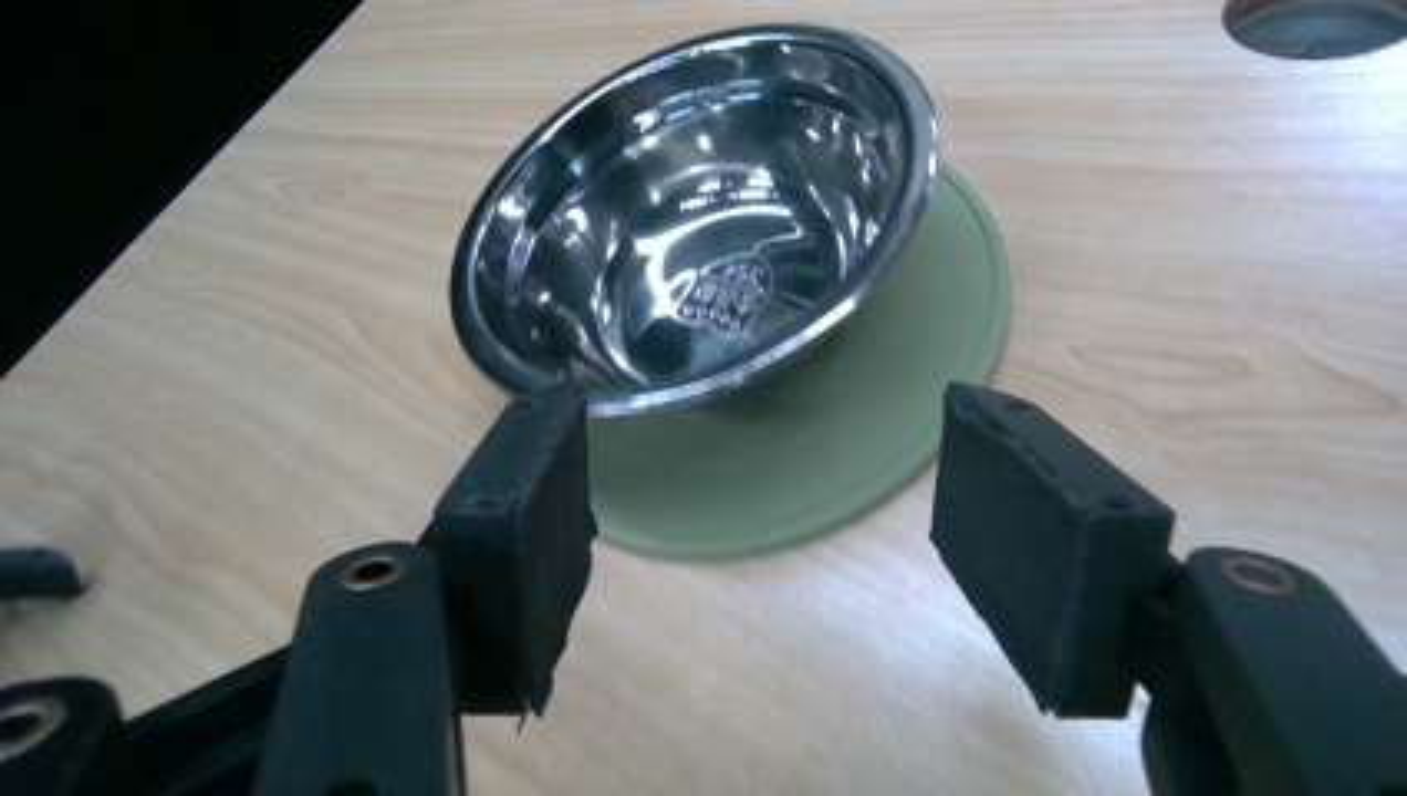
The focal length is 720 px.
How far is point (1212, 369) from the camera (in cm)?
16.7
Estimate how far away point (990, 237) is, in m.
0.204
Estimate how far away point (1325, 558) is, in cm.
14.0
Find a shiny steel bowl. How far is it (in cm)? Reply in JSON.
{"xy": [695, 217], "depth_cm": 24.2}
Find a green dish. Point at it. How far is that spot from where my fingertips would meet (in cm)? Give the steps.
Where the fingertips would meet: pixel (759, 439), depth ≈ 11.2 cm
Green dish: pixel (731, 475), depth ≈ 19.5 cm
Ahead = object depth - fingertip depth = 19.5 - 11.2 = 8.3 cm
Right of the fingertips ≈ -0.1 cm
Down from the fingertips ≈ 1.5 cm
Straight-line distance = sqrt(ahead^2 + right^2 + down^2) = sqrt(8.3^2 + (-0.1)^2 + 1.5^2) = 8.4 cm
